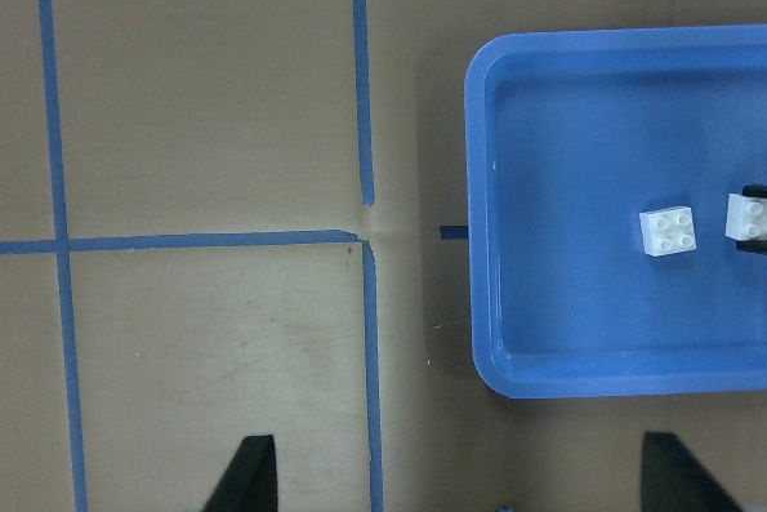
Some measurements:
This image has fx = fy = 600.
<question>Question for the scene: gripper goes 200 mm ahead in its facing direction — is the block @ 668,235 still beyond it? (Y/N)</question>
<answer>Y</answer>
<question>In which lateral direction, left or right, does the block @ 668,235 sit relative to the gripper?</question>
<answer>right</answer>
